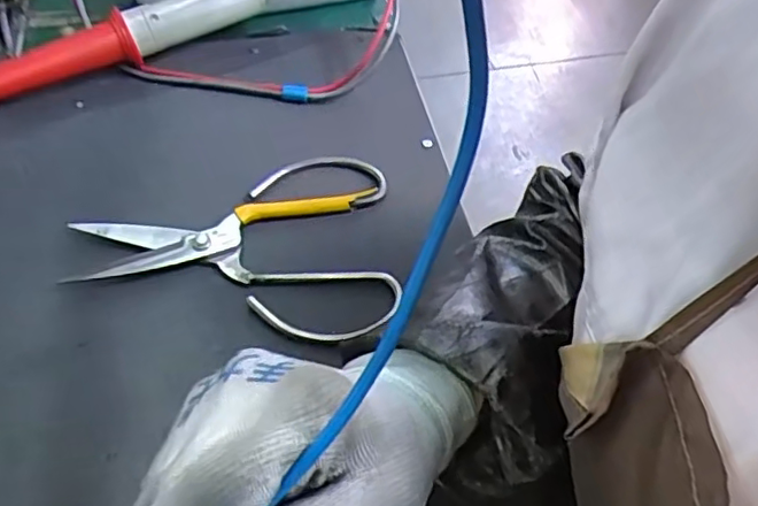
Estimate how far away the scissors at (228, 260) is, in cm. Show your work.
Opposite edges: (67, 226), (386, 180)
Physical span across the line of sight ≈ 19.9 cm
Span in pixels = sqrt((386 - 67)^2 + (226 - 180)^2) = 322 px
Focal length ≈ 680 px
Depth = focal length * physical span / span in pixels = 680 * 19.9 / 322 = 42.0 cm
